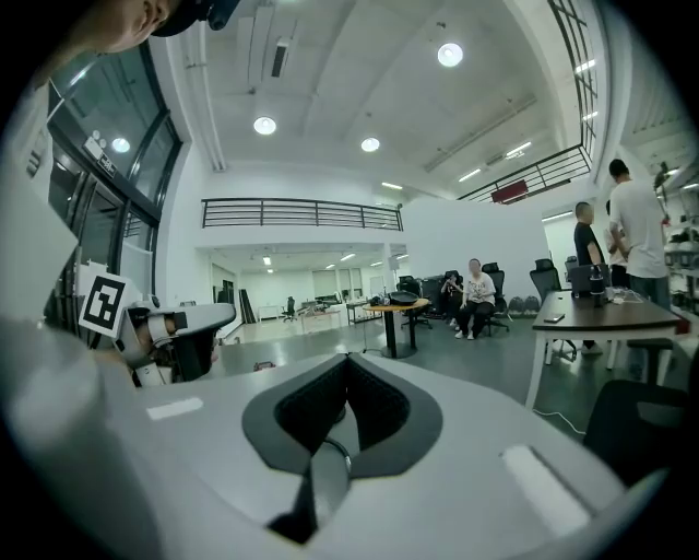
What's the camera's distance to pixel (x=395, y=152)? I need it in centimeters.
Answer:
528.0
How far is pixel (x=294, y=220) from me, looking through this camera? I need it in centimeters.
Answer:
412.0
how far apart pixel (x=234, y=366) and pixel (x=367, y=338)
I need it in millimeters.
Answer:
2345
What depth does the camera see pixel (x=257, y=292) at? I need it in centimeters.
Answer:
658.1
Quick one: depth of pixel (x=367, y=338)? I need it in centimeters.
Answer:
304.1
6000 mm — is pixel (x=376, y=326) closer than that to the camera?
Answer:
yep
